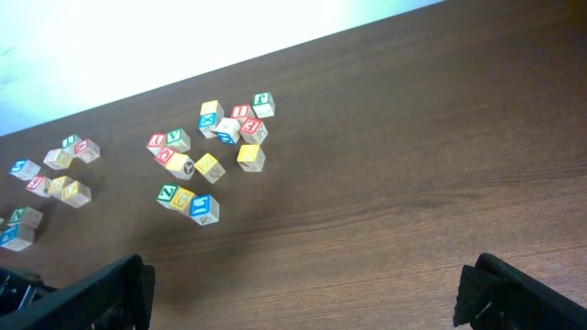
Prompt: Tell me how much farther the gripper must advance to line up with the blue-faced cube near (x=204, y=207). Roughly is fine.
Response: 0.28 meters

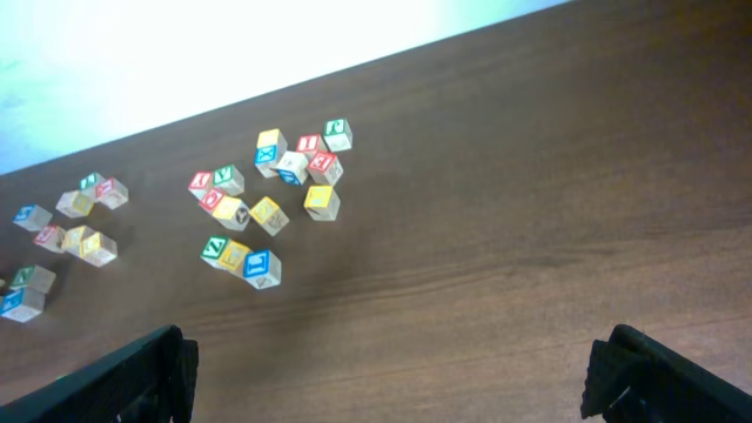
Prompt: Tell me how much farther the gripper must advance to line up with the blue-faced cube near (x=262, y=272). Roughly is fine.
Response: 0.28 meters

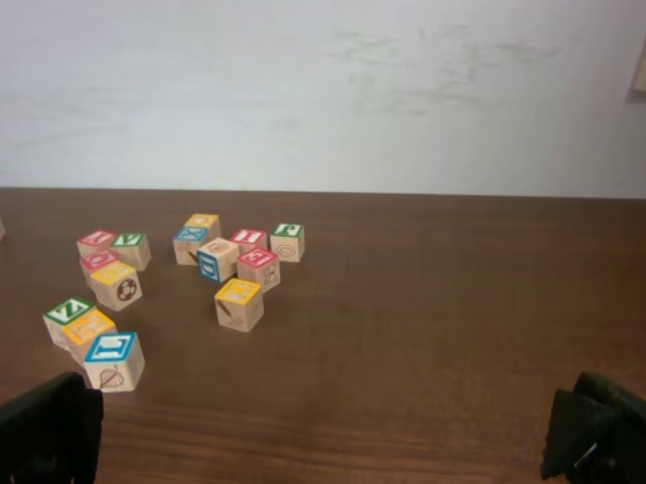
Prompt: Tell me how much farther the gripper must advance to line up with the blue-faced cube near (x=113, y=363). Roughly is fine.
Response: 0.17 meters

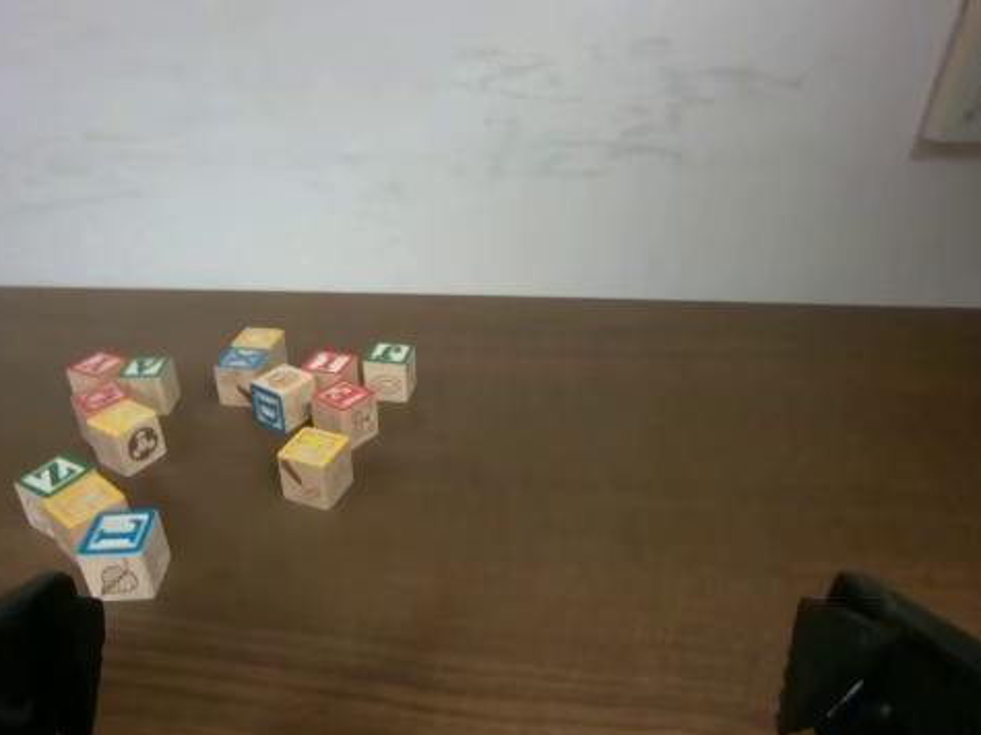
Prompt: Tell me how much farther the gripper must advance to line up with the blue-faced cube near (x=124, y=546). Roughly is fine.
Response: 0.17 meters

